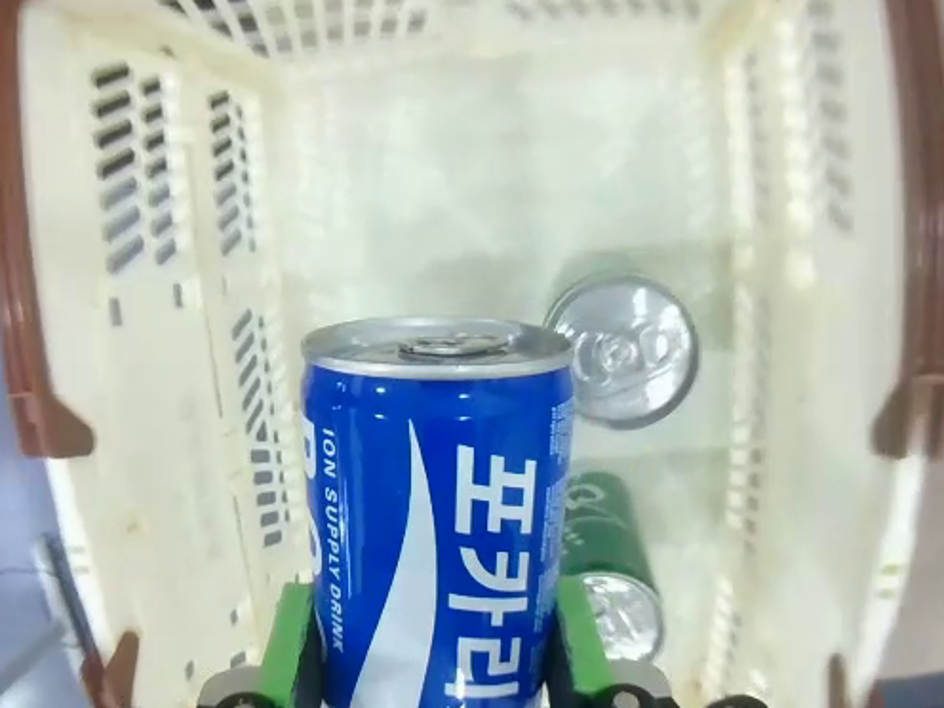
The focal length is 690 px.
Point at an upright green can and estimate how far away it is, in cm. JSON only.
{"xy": [621, 349], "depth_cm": 21.1}
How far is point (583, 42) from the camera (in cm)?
28.5
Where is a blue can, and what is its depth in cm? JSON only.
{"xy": [436, 634], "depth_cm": 11.5}
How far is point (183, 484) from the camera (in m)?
0.264
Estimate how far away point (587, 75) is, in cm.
29.5
